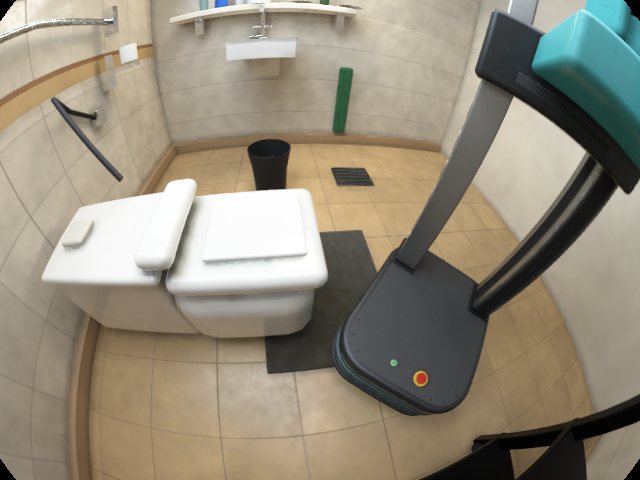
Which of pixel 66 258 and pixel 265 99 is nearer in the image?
pixel 66 258

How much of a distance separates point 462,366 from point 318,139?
1.998 meters

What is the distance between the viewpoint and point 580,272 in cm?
82.2

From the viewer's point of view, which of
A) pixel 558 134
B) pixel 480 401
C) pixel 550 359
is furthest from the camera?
pixel 558 134

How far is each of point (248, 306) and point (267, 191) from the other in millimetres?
399

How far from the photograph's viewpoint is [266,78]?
1.549m

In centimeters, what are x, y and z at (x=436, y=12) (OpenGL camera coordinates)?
(100.9, 197.0, -114.2)

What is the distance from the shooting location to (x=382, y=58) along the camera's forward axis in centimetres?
151.7

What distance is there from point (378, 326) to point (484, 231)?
1339 mm

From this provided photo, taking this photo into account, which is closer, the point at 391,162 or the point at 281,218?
the point at 281,218

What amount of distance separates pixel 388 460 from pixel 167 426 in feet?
2.726

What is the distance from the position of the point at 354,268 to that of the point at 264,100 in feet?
5.162

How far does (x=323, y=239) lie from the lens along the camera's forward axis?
4.002ft

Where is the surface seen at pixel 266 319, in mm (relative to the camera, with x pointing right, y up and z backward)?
(-163, -242, -670)

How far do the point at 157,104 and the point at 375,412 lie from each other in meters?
2.495

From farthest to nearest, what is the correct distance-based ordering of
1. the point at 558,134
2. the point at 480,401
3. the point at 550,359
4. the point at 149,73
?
the point at 149,73 > the point at 558,134 > the point at 550,359 > the point at 480,401

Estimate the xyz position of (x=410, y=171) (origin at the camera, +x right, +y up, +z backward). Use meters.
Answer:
(0.780, 0.591, -1.852)

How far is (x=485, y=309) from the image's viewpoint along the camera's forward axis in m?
0.659

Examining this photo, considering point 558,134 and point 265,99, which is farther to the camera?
point 265,99

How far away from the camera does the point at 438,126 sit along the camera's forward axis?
81.55 inches

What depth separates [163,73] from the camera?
1.270m

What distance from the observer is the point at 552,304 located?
1010mm

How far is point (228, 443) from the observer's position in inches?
22.01
